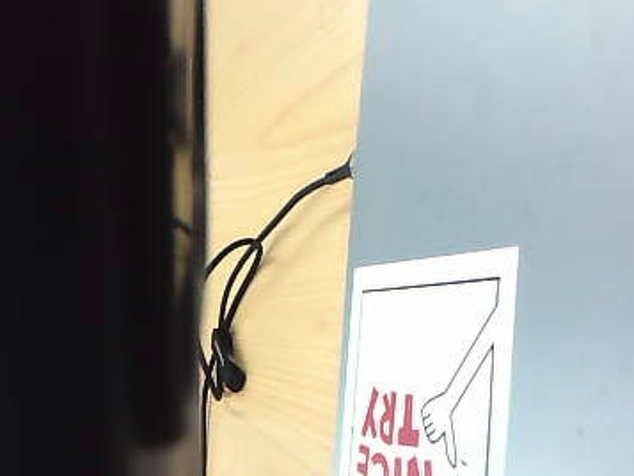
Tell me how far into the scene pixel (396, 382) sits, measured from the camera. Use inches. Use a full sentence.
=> The estimated depth of pixel (396, 382) from the camera is 10.3 in.
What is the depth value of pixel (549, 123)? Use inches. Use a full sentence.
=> In camera coordinates, pixel (549, 123) has a depth of 8.4 in.
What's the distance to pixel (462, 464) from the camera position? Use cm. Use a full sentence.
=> Looking through the camera, pixel (462, 464) is about 22.5 cm away.
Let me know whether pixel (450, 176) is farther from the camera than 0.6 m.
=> Nope
